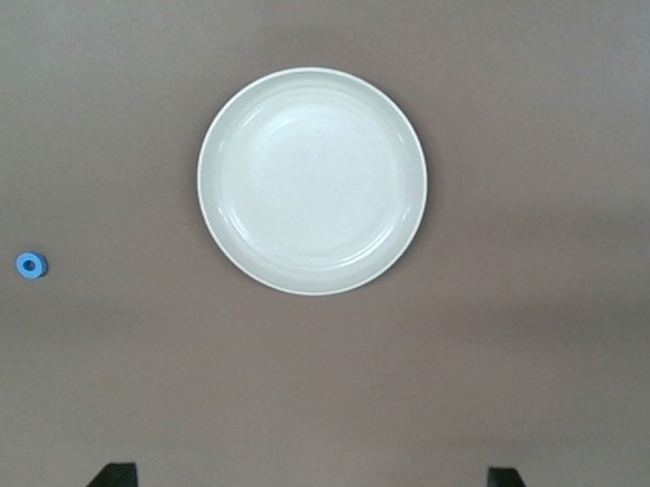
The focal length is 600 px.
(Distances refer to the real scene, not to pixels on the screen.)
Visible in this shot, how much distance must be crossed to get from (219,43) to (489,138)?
248 mm

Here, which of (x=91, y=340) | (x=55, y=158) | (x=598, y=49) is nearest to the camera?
(x=598, y=49)

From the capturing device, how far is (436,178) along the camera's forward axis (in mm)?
533

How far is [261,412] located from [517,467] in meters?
0.274

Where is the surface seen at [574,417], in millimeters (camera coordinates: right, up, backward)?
(254, -177, -584)

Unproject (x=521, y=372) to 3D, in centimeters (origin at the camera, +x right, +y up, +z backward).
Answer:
(19.6, -12.9, -57.6)

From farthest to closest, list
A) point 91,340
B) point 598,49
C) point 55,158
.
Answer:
point 91,340
point 55,158
point 598,49

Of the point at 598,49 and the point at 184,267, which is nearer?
the point at 598,49

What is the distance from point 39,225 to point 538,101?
47.0 cm

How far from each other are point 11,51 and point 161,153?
0.152 metres

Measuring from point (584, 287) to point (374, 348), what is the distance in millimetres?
209

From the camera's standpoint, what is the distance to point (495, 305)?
560mm

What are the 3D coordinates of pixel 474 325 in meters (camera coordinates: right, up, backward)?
(0.145, -0.080, -0.566)

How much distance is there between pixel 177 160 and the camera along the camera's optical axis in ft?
1.789

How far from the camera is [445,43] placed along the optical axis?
1.653 ft

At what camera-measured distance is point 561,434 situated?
0.589m

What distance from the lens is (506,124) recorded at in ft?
1.697

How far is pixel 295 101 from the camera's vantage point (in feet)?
1.705

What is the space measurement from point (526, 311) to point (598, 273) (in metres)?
0.076

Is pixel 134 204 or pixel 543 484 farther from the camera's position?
pixel 543 484

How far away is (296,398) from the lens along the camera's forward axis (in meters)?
0.599

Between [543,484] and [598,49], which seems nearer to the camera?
[598,49]

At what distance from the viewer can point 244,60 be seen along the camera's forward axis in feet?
1.702
